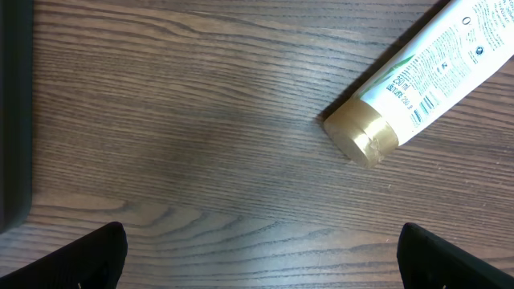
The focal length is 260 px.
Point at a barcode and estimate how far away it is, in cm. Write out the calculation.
Pixel: (429, 103)
Edges: (413, 122), (435, 96)
Span in the image = sqrt((435 - 413)^2 + (122 - 96)^2) = 34 px
Physical span: about 2.3 cm
Distance = focal length * physical span / span in the image = 260 * 2.3 / 34 = 17.6 cm
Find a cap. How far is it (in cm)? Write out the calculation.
Pixel: (359, 131)
Edges: (339, 108), (383, 158)
Span in the image = sqrt((383 - 339)^2 + (158 - 108)^2) = 67 px
Physical span: about 4.4 cm
Distance = focal length * physical span / span in the image = 260 * 4.4 / 67 = 17.1 cm
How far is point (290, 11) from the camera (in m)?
0.203
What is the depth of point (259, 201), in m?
0.229
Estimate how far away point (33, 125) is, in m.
0.224
